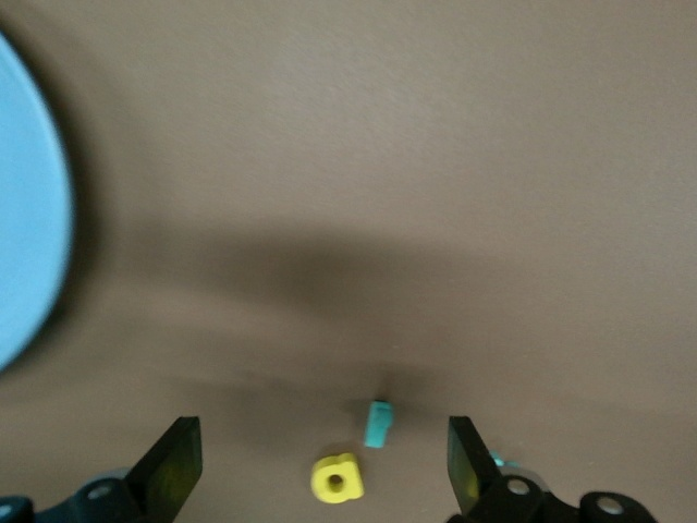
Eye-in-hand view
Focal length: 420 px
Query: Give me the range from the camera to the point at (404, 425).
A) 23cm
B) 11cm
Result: A) 23cm
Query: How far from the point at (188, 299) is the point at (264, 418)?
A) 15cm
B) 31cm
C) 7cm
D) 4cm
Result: C) 7cm
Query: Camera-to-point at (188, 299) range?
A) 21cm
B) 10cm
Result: A) 21cm
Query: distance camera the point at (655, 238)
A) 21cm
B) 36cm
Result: A) 21cm
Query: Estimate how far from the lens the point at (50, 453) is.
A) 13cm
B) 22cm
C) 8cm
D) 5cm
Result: B) 22cm
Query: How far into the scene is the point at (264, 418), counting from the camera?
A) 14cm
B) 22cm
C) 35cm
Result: B) 22cm
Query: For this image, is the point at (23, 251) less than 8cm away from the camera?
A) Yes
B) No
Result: B) No
